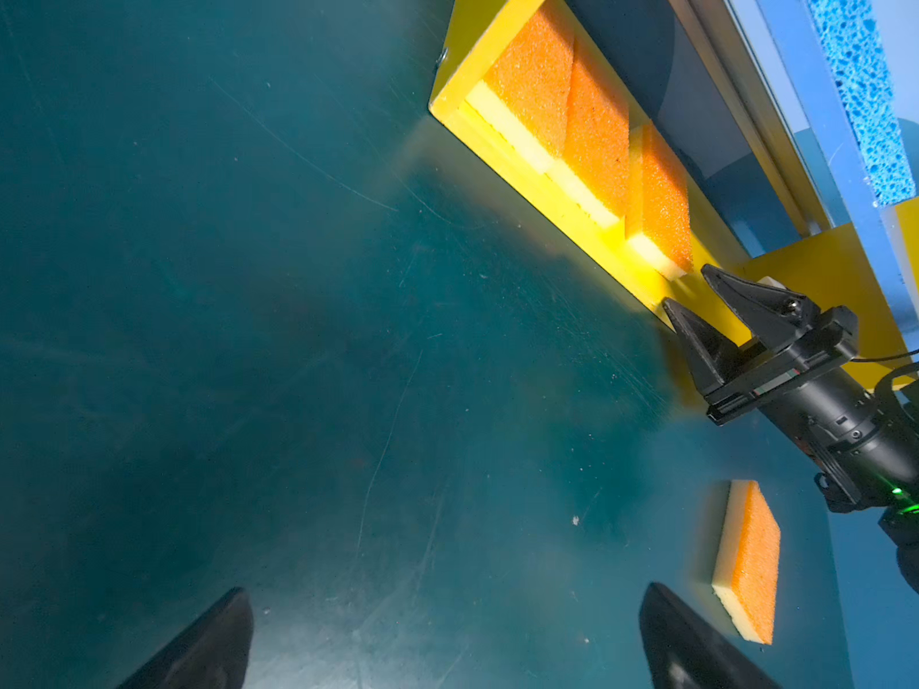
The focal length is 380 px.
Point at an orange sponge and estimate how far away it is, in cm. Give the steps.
Pixel: (659, 228)
Opposite edges: (652, 125), (660, 273)
Apparent span = sqrt((660 - 652)^2 + (273 - 125)^2) = 148 px
Real span: about 12.3 cm
Depth = focal length * real span / apparent span = 380 * 12.3 / 148 = 31.6 cm
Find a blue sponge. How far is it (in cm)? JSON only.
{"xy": [846, 30], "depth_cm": 15.7}
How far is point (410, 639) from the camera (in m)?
0.159
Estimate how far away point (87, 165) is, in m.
0.124
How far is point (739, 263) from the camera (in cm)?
47.6
